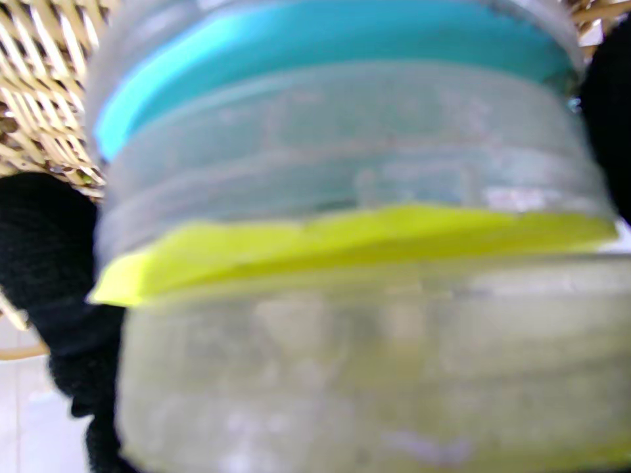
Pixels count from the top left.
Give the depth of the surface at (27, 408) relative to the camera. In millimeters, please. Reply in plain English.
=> The surface at (27, 408) lies at roughly 353 millimeters from the camera.
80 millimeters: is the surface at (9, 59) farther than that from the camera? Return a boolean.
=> true
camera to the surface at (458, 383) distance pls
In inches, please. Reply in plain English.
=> Measured from the camera, the surface at (458, 383) is 1.9 inches away.
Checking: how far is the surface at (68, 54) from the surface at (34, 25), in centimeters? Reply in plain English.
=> The distance from the surface at (68, 54) to the surface at (34, 25) is 1.0 centimeters.
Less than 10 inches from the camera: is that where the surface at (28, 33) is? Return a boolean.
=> true
